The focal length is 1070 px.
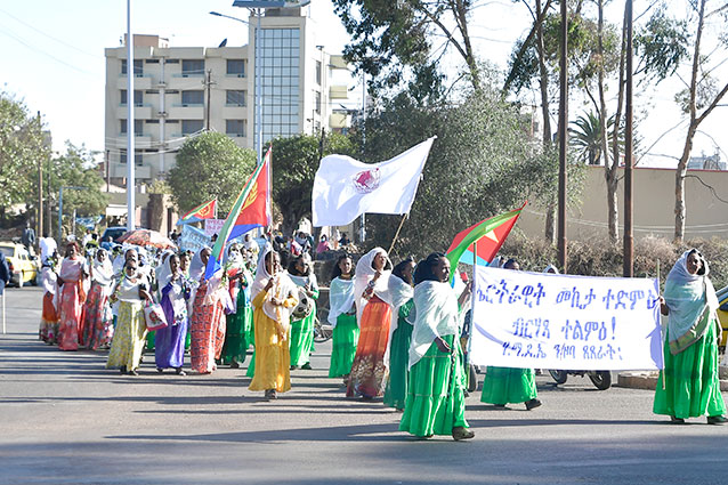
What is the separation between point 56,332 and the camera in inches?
744

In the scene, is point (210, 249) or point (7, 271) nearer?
point (210, 249)

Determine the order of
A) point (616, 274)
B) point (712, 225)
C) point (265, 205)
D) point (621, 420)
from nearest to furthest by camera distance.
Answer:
point (621, 420)
point (265, 205)
point (616, 274)
point (712, 225)

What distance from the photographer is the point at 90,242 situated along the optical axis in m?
22.2

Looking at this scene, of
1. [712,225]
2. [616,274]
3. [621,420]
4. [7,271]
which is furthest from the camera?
[712,225]

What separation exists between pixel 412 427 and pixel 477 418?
5.86 feet

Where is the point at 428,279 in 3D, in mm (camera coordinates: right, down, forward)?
(574, 325, 9521)

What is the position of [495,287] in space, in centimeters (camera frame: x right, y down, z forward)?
(132, 44, 1069)

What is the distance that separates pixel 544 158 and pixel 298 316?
21.7 metres

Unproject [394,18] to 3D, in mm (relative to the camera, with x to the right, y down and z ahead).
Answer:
(1000, -7399, 35376)

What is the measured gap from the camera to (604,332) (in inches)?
436

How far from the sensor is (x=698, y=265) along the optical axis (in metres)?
10.9

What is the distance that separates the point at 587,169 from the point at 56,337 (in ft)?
89.5

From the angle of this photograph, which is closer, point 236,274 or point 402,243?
point 236,274

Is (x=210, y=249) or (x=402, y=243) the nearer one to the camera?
(x=210, y=249)

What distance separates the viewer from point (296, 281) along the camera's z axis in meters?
15.1

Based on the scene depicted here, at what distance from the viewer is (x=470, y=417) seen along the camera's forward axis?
11154 millimetres

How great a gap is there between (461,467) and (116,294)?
7969 mm

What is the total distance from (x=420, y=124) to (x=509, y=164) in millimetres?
3066

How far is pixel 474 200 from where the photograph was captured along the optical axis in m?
32.9

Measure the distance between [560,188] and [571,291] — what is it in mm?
15577

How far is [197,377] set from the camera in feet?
48.1

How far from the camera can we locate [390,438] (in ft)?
31.7
